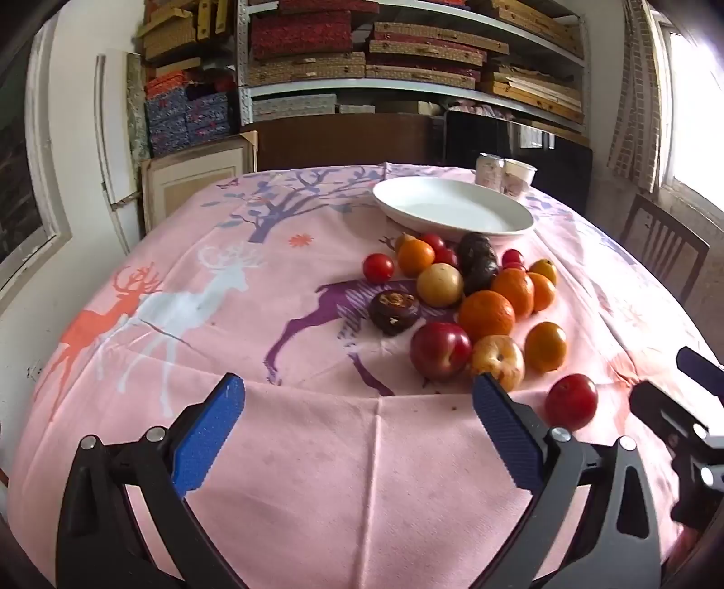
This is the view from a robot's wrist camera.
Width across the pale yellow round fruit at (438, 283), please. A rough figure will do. 4 cm
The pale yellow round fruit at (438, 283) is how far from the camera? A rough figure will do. 23 cm
